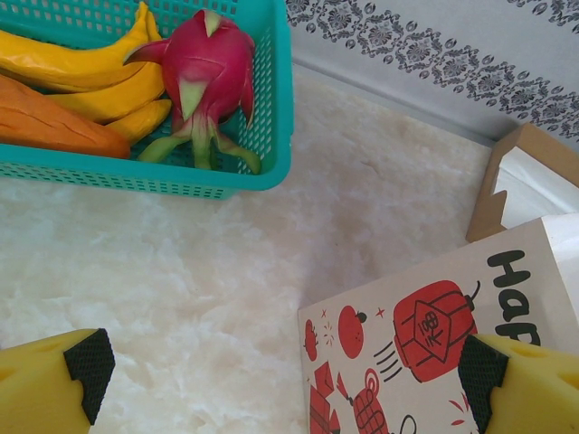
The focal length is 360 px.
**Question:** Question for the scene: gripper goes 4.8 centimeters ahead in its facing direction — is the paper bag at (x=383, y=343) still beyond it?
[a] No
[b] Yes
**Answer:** [b]

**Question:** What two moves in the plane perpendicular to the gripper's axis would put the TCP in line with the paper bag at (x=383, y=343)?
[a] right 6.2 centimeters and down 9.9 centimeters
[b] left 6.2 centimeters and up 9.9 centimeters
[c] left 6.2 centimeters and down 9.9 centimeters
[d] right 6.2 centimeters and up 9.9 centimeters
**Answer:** [a]

